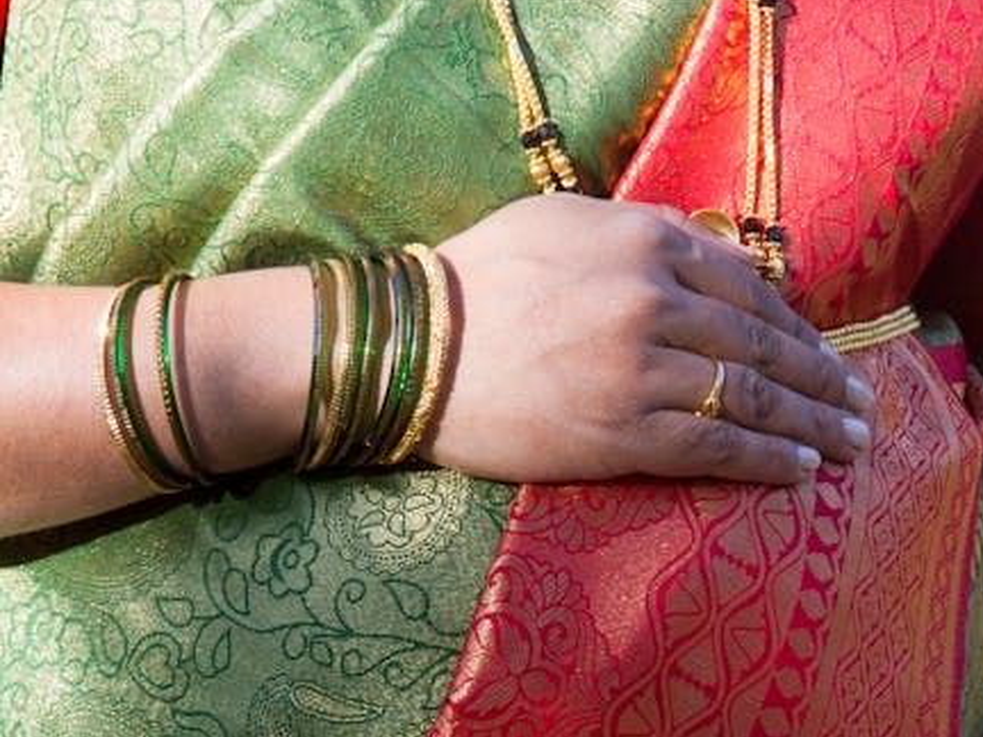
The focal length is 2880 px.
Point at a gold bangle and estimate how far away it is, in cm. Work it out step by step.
Pixel: (431, 349)
Edges: (406, 458), (438, 255)
Apparent size = sqrt((438 - 406)**2 + (458 - 255)**2) = 206 px
Real size ~ 6.5 cm
Distance = focal length * real size / apparent size = 2880 * 6.5 / 206 = 90.9 cm
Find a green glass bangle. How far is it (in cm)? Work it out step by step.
Pixel: (415, 365)
Edges: (399, 465), (422, 265)
Apparent size = sqrt((422 - 399)**2 + (465 - 265)**2) = 201 px
Real size ~ 6.4 cm
Distance = focal length * real size / apparent size = 2880 * 6.4 / 201 = 91.7 cm
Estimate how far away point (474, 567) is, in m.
0.936
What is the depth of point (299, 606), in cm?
93.9
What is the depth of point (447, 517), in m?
0.938
